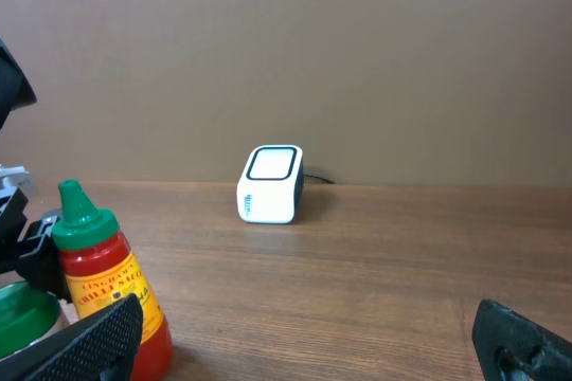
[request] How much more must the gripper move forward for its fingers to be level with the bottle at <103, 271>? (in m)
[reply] 0.122 meters forward.
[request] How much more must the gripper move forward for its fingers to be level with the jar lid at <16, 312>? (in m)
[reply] 0.124 meters forward.
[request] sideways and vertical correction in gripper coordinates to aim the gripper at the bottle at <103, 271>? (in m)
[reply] The gripper should go 0.146 meters left and 0.082 meters down.
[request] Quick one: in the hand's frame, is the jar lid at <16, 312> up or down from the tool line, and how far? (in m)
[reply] The gripper should go 0.123 meters down.
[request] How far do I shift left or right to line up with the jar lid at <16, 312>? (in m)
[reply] 0.224 meters left.
